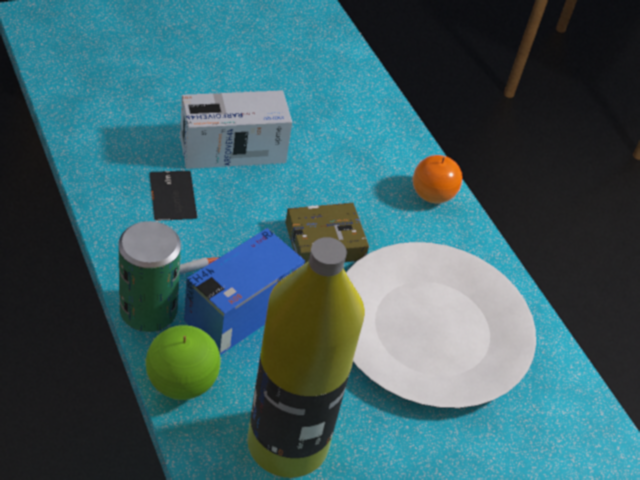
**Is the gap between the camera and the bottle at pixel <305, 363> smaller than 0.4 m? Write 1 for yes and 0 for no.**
0

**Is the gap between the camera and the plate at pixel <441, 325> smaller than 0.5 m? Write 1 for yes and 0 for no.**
0

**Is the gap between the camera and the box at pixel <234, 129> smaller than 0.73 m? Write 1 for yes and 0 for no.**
0

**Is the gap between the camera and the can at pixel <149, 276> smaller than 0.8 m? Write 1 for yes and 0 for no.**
0

